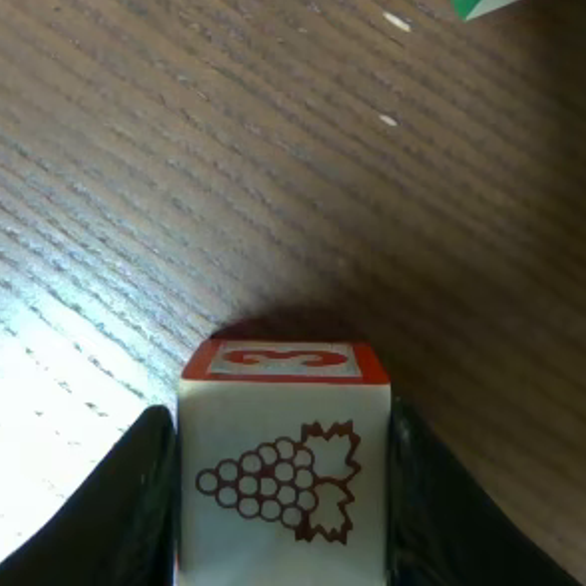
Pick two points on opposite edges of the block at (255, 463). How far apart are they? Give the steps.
Real size ≈ 2.7 cm
Edges: (182, 463), (385, 463)
Size in pixels = 385 - 182 = 203 px
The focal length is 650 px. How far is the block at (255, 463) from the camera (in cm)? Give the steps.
Distance = focal length · real size / size in pixels = 650 · 2.7 / 203 = 8.6 cm
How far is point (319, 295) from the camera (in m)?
0.118
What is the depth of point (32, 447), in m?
0.120
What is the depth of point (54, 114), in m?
0.120
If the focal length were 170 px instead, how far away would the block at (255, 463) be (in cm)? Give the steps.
Distance = focal length · real size / size in pixels = 170 · 2.7 / 203 = 2.3 cm
